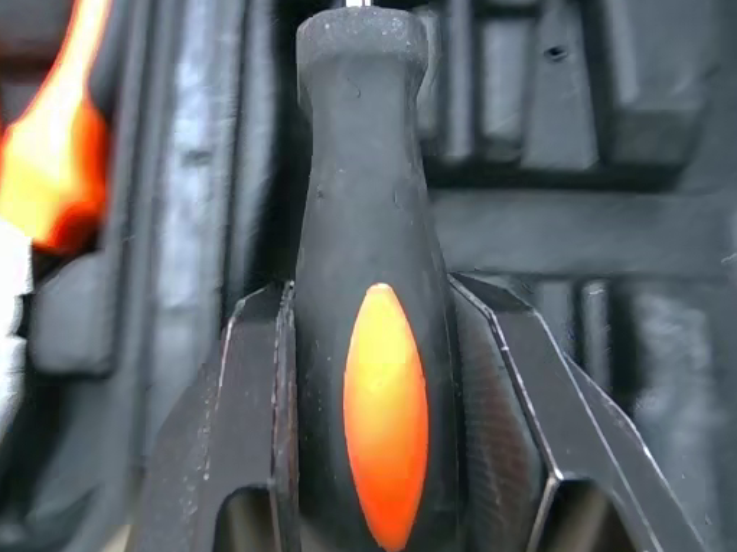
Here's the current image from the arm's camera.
From the camera, point (84, 20) is more distant than point (264, 355) by 4 cm.
Point (41, 310) sits 10 cm from the camera.
From the viewpoint of this photo, point (698, 513) is 12 cm away.
The distance from point (84, 20) to point (642, 118) is 12 cm.
Along the camera's viewing axis, point (319, 461) is 7 cm out.
The straight-line distance between point (734, 176) and point (264, 355) is 12 cm.
